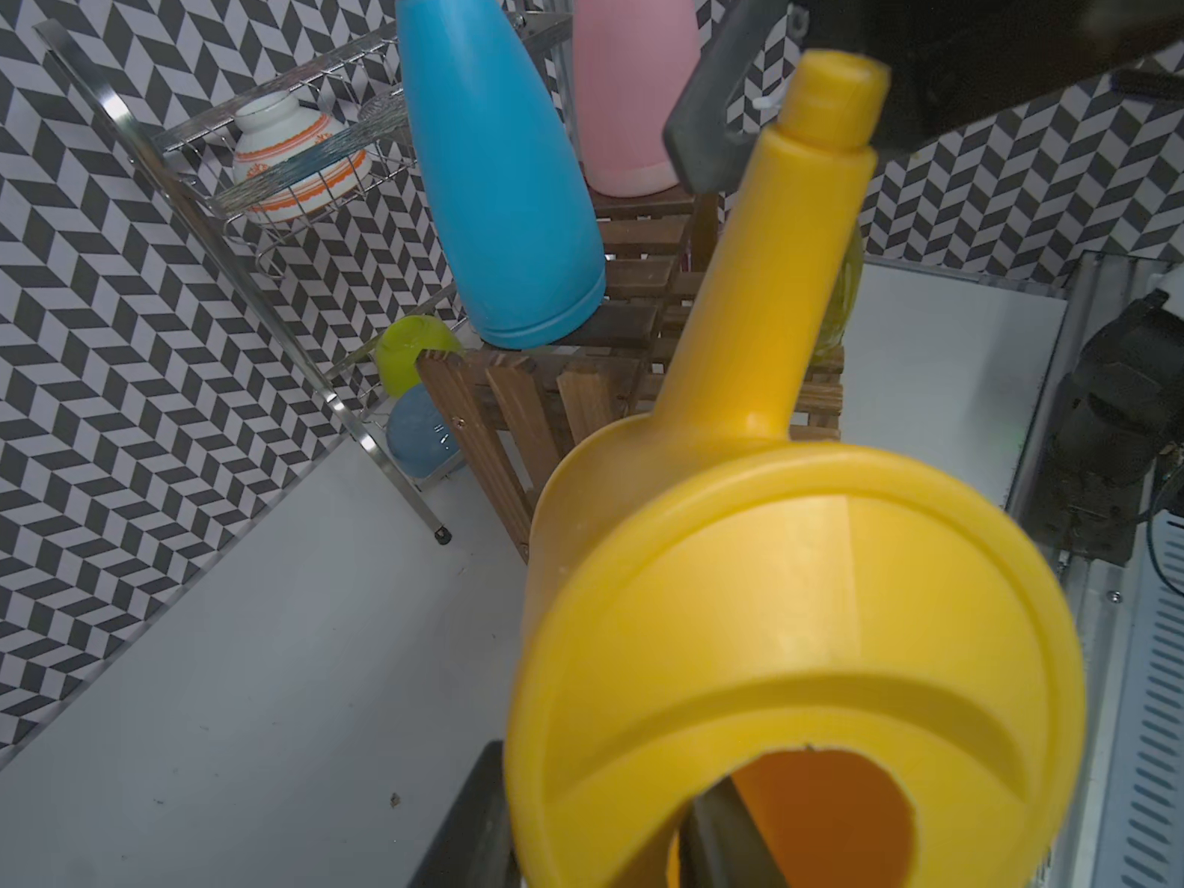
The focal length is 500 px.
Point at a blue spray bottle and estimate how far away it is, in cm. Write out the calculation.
Pixel: (508, 197)
Edge pixels: (425, 182), (566, 137)
Span in pixels = sqrt((566 - 425)^2 + (182 - 137)^2) = 148 px
True span: about 6.8 cm
Distance = focal length * true span / span in pixels = 500 * 6.8 / 148 = 23.0 cm
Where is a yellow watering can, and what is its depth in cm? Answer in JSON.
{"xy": [798, 621], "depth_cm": 7.0}
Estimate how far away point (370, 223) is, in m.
0.647
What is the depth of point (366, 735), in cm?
43.6
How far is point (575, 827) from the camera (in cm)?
7.1
